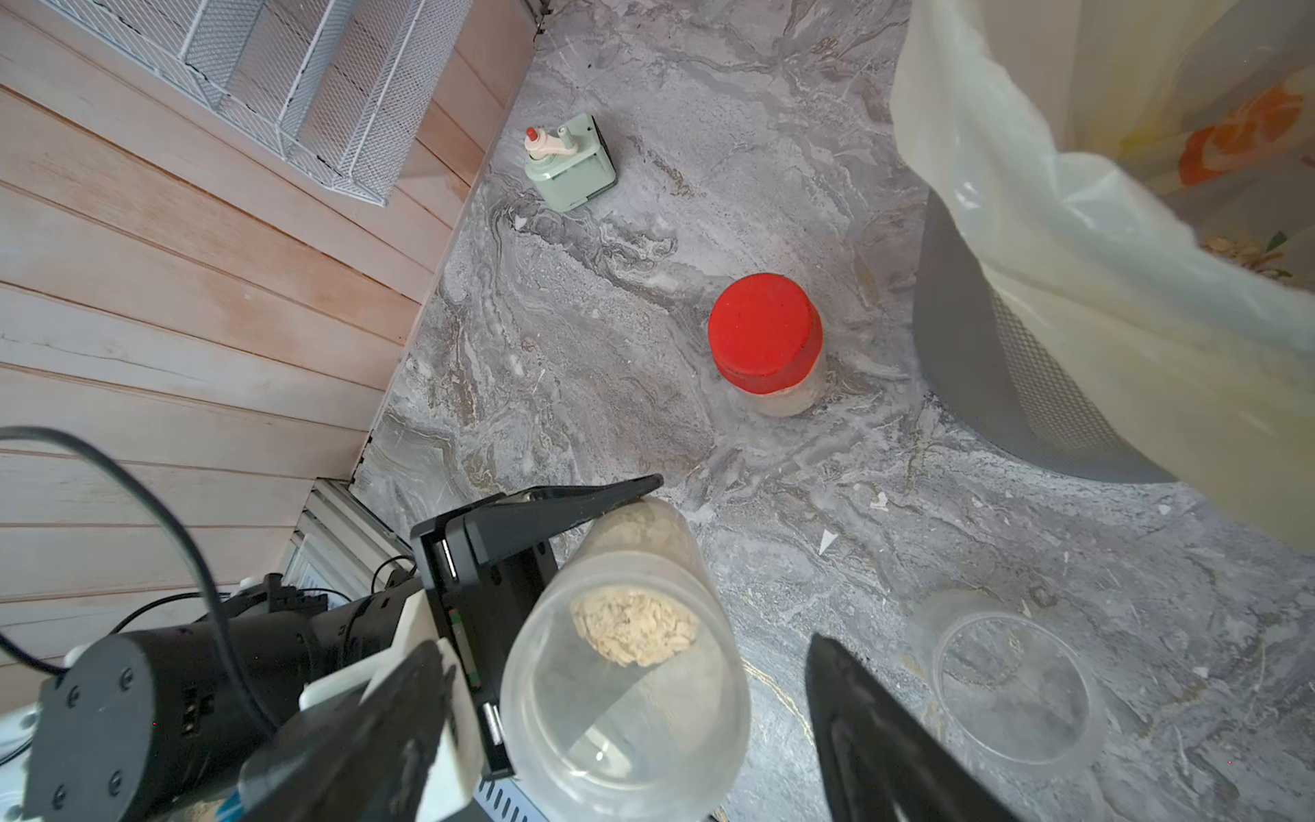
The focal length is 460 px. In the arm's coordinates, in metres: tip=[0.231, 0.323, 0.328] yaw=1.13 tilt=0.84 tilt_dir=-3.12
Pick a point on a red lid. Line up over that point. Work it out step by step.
Red lid: pixel (764, 327)
Spot straight below the gripper: (807, 574)
Error right in the picture ≈ 0.002 m
Error up in the picture ≈ 0.144 m
Picture right, in the arm's axes = (cos(yaw), sin(yaw)) = (cos(1.13), sin(1.13)) = (0.427, 0.904)
Picture up, in the arm's axes = (-sin(yaw), cos(yaw)) = (-0.904, 0.427)
Move = error right × picture right + error up × picture up = 0.002 × (0.427, 0.904) + 0.144 × (-0.904, 0.427) = (-0.129, 0.063) m
Target = tip + move = (0.231, 0.323) + (-0.129, 0.063) = (0.102, 0.386) m
Distance to move = √((-0.129)² + 0.063²) = 0.144 m
Lined up already (within 0.02 m)? 0.144 ≥ 0.02, so no
